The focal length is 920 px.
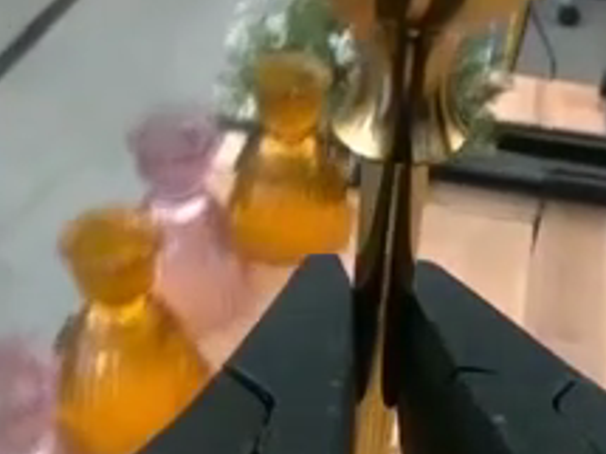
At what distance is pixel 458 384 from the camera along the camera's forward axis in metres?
0.075

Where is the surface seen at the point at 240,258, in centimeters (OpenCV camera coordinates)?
(-2.9, 1.4, 43.1)

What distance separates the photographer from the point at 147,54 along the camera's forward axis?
8.266ft

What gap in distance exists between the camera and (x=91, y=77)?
2.423 meters

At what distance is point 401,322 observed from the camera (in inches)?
3.69

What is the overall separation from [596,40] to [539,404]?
8.940ft

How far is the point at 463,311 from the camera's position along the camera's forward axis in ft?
0.299

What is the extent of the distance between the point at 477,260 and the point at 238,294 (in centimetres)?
12.5

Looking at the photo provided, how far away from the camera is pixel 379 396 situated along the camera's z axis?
4.03 inches

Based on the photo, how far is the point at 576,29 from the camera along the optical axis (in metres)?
2.664

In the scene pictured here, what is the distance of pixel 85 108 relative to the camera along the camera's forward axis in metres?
2.317

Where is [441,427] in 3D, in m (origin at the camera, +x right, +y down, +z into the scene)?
(0.012, 0.017, 0.080)

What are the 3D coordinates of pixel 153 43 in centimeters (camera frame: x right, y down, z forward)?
(-42.6, -52.4, 256.0)

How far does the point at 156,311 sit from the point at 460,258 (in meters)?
0.171

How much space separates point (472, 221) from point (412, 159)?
0.400m

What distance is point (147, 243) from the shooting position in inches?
13.33

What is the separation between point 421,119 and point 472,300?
0.019 m
